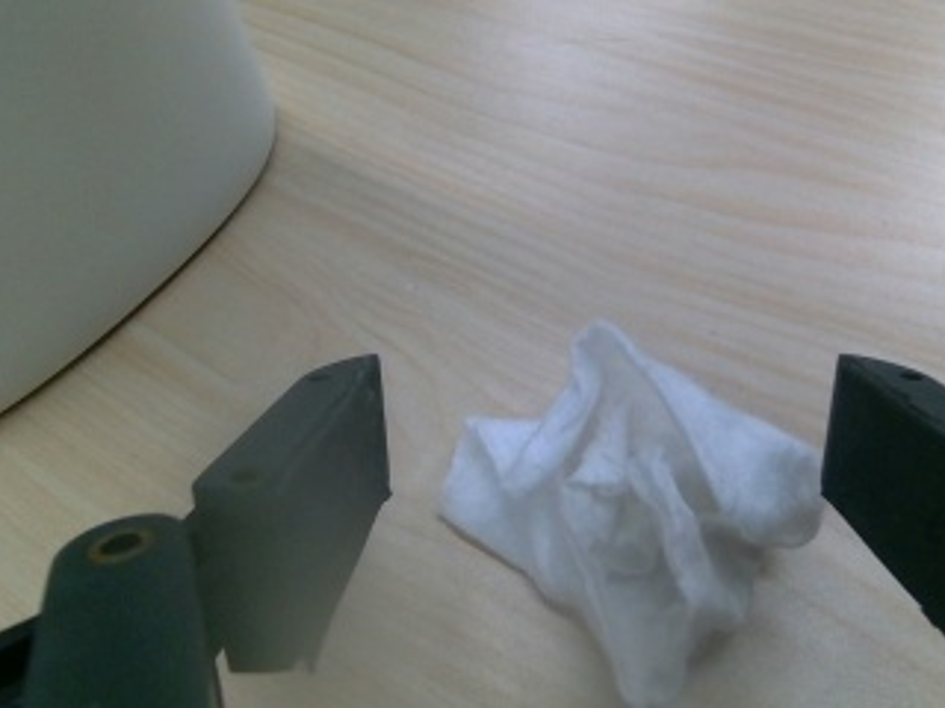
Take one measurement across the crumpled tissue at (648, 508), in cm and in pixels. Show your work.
Physical size ≈ 5.2 cm
Edges: (545, 413), (751, 603)
Size in the image = sqrt((751 - 545)^2 + (603 - 413)^2) = 280 px
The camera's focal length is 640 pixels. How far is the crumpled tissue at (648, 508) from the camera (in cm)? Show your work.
Distance from the camera = focal length * physical size / size in the image = 640 * 5.2 / 280 = 11.9 cm
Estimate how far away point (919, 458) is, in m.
0.08
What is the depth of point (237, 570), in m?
0.07
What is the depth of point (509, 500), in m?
0.13
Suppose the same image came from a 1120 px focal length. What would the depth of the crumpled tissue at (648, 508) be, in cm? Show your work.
Distance from the camera = focal length * physical size / size in the image = 1120 * 5.2 / 280 = 20.8 cm
